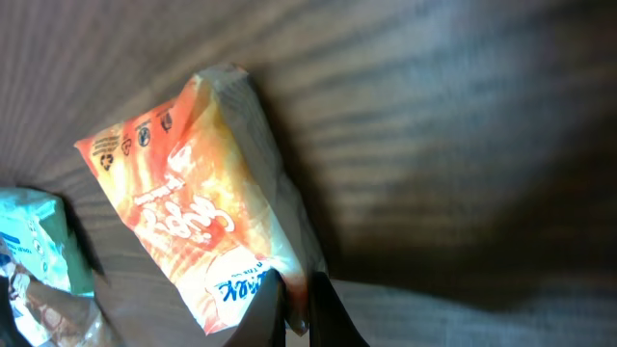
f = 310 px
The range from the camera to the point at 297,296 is 8 cm.
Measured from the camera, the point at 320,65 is 8 cm away.
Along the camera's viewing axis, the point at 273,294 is 8 cm out.
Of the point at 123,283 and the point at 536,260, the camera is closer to the point at 536,260.
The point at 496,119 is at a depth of 6 cm.
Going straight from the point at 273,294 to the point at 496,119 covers 6 cm.
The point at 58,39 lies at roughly 14 cm from the camera.
